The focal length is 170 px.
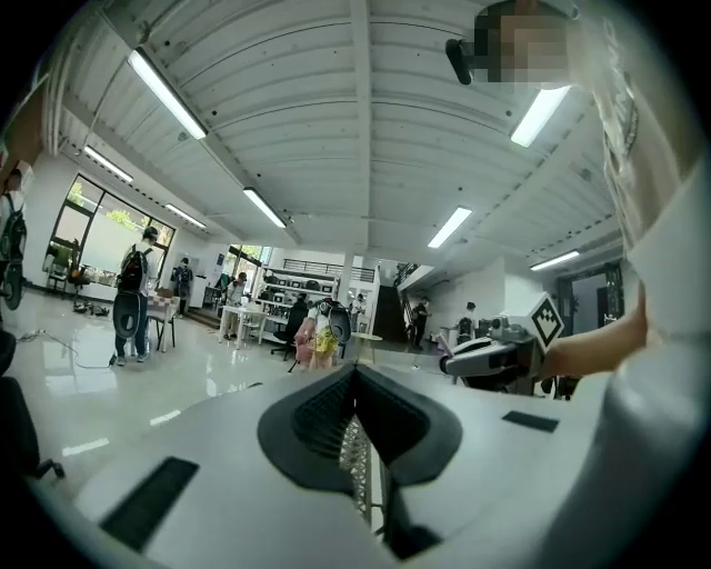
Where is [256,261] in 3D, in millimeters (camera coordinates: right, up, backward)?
(-2922, 659, -4474)

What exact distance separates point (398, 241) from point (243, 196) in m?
3.393

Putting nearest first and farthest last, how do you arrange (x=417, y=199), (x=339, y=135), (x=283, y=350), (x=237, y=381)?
(x=339, y=135)
(x=237, y=381)
(x=417, y=199)
(x=283, y=350)

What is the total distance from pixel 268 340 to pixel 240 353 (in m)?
1.233

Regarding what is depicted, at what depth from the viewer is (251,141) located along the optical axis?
152.4 cm

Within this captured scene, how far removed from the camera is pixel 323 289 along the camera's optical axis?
390.4 centimetres

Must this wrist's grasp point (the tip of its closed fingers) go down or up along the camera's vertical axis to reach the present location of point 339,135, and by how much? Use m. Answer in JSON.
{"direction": "up", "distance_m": 1.693}

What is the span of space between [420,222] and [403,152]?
149.7cm

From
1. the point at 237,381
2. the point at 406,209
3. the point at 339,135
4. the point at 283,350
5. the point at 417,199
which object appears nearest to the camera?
the point at 339,135

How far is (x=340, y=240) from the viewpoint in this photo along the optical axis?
412.7 centimetres

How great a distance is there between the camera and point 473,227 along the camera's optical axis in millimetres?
2640

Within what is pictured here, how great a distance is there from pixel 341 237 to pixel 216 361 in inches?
138.47

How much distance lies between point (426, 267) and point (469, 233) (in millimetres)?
1775

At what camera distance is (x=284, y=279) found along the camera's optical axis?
3.923 m

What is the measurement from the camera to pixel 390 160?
68.09 inches

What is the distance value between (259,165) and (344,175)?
1.266m

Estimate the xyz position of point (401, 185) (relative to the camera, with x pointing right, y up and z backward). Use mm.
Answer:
(635, 1380, -2092)

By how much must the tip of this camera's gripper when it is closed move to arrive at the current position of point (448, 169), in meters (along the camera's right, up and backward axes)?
(1.117, 1.454, -1.549)

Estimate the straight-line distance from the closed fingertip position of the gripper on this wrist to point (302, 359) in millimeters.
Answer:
2736

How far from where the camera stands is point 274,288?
3.933 m

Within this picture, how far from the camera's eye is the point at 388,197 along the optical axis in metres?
2.399

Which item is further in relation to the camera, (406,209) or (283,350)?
(283,350)

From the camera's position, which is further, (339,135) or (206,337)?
(206,337)

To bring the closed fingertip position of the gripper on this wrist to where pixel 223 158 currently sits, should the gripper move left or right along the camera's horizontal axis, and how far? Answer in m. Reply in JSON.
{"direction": "left", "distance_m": 1.784}

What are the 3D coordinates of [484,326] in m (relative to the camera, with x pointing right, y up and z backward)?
(3.082, -1.006, -3.374)

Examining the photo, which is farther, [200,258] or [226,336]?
[200,258]

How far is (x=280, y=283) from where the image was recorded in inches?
154.12
